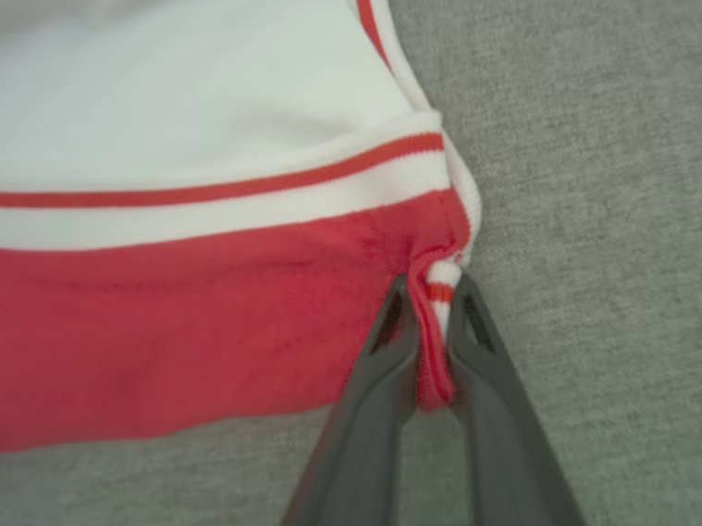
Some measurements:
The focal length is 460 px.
1. Checking: how far is the spot at (178, 337) from my camera right now (inches)? A rough figure will do. Answer in JSON.
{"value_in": 4}
2. Give an estimate of the distance between the spot at (119, 192) and the spot at (527, 29). [inches] A rough figure will do. Answer in JSON.
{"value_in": 4}
3. Camera distance of the spot at (140, 392) (inches)? A rough figure will do. Answer in JSON.
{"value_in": 4}
4. What is the depth value of the spot at (101, 251) (inches)? A rough figure will do. Answer in JSON.
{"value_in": 4}
5. the spot at (587, 263) or the spot at (119, 192) nearer to camera
Answer in JSON.
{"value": "spot at (587, 263)"}
6. Work out how far the spot at (527, 29) is from the camera's viewpoint. [inches] A rough figure will do. Answer in JSON.
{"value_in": 4}
7. Looking at this photo, what's the depth of the spot at (164, 414) (inches)? A rough figure will do. Answer in JSON.
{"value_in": 4}
